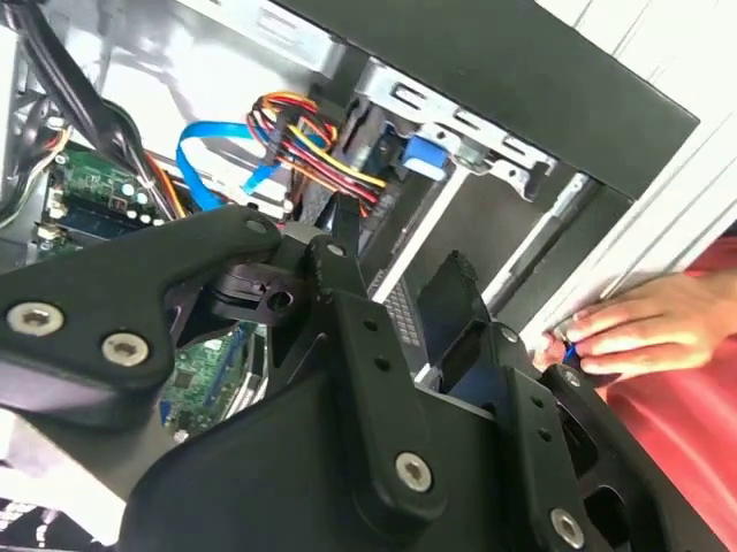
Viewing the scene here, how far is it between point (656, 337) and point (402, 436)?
428 mm

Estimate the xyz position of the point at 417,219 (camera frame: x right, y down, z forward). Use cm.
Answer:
(2.2, -2.4, 20.0)

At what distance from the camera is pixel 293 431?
0.068 meters

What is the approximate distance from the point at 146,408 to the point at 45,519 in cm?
36.9

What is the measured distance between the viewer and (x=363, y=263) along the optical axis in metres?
0.209

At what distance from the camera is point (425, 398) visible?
87 millimetres

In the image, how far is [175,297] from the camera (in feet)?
0.265

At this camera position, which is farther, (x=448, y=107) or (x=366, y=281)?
(x=366, y=281)

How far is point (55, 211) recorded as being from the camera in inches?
11.61

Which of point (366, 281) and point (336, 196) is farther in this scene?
point (366, 281)

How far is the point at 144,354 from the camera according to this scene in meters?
0.064

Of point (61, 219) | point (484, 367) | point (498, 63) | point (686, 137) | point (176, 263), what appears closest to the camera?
point (176, 263)

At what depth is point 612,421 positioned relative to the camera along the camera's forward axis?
0.338ft

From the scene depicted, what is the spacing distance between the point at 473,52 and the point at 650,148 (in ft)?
0.265

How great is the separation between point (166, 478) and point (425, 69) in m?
0.135

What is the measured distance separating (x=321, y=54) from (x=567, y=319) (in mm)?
411

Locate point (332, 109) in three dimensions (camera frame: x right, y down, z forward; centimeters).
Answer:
(-1.1, -5.5, 15.3)

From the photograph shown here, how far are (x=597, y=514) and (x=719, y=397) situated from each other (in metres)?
0.632

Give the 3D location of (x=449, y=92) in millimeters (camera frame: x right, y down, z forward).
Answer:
(28, -60, 150)

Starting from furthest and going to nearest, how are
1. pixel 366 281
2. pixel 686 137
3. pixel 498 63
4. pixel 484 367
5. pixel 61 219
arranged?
pixel 61 219
pixel 366 281
pixel 686 137
pixel 498 63
pixel 484 367

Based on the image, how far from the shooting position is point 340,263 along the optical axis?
0.379 feet

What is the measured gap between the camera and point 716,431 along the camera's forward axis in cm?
56.1

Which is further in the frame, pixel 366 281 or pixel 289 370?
pixel 366 281
